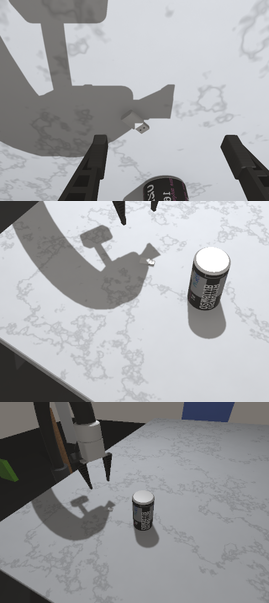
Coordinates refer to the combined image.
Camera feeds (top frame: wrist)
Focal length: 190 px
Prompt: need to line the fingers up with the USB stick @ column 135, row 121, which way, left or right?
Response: Left

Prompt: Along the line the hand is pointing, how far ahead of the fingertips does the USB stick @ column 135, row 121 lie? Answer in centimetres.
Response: 7 centimeters

